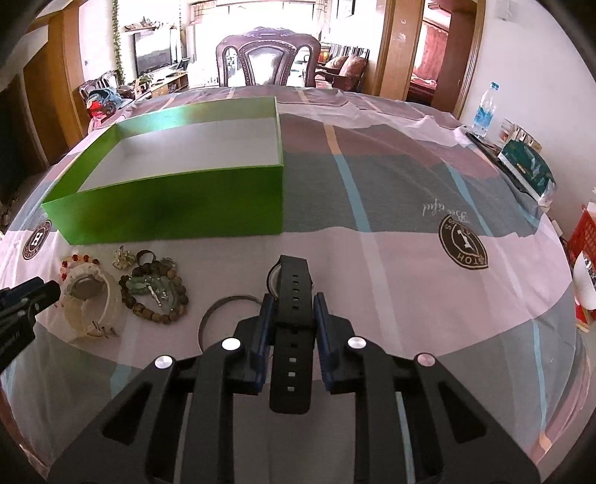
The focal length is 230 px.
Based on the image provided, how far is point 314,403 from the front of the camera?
0.12m

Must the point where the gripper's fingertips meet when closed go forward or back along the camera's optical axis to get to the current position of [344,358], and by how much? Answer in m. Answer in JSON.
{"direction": "back", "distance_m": 0.058}

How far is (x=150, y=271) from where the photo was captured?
0.547 feet

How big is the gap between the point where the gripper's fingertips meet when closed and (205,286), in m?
0.09

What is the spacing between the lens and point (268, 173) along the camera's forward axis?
6.18 inches

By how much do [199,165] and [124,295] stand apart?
19.5 centimetres

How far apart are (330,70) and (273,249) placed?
9.995ft

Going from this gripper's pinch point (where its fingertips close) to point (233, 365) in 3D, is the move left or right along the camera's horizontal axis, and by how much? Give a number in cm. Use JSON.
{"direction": "left", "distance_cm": 2.2}

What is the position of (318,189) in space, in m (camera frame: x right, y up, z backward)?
(0.028, 0.062, -0.261)

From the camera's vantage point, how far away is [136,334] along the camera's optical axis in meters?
0.14

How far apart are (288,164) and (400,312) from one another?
0.742 ft

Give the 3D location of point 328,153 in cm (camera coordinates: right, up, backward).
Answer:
(4.9, 13.1, -31.8)

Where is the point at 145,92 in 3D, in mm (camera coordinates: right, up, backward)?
(-2303, 2307, -2391)

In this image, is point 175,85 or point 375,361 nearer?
point 375,361

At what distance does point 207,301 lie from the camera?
0.546 feet

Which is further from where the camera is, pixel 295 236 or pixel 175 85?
pixel 175 85

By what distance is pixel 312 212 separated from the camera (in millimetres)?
236

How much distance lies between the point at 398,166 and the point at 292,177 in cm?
16.4

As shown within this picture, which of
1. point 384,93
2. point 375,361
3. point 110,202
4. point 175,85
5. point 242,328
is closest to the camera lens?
point 375,361

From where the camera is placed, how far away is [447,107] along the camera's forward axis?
83.12 inches

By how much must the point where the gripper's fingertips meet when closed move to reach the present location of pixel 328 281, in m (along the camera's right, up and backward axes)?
(0.027, 0.004, -0.055)

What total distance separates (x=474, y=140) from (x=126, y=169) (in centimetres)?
76.0

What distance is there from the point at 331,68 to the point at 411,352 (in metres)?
3.13

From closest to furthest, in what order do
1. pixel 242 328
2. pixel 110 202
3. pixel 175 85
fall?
pixel 242 328 → pixel 110 202 → pixel 175 85

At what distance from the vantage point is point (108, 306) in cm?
12.7

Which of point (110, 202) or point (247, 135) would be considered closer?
point (110, 202)

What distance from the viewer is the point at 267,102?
0.29 metres
